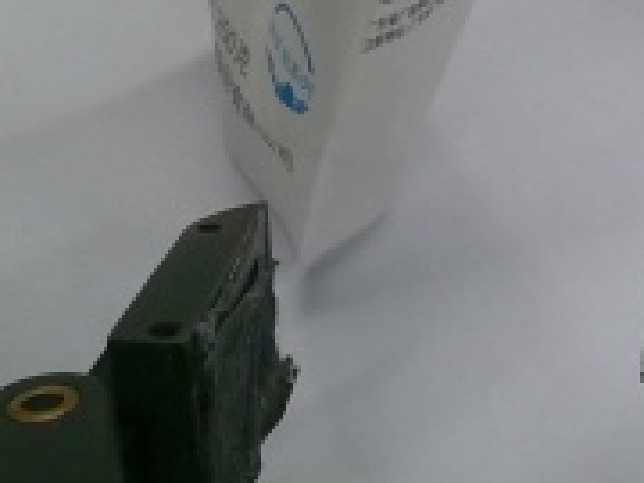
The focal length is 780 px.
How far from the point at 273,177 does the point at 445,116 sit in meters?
0.058

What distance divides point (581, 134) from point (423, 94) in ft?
0.230

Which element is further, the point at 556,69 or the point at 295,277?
the point at 556,69

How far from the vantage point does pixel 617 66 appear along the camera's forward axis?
0.211 m

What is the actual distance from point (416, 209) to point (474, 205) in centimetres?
1.4

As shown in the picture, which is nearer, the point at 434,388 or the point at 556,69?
the point at 434,388

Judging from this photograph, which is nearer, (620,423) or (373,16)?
(373,16)

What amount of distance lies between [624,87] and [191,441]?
174mm

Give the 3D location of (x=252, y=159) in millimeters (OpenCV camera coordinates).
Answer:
(-14, -17, 160)

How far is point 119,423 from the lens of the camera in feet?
0.247

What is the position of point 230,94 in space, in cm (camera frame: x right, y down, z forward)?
(-1.8, -3.0, 16.0)

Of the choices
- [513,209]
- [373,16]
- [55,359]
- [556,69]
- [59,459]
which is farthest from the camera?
[556,69]

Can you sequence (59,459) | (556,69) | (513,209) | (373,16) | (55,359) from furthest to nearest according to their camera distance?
(556,69)
(513,209)
(55,359)
(373,16)
(59,459)

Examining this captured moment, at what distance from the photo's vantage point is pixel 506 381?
0.157 m

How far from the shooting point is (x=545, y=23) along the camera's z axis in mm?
215

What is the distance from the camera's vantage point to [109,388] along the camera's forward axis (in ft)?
0.246

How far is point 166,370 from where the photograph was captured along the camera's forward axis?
2.90 inches

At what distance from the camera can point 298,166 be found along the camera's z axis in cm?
14.0

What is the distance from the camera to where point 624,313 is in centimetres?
17.0

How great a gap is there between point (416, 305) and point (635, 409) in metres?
0.051

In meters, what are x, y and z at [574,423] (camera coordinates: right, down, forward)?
(0.052, 0.037, 0.155)

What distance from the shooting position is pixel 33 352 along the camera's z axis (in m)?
0.145
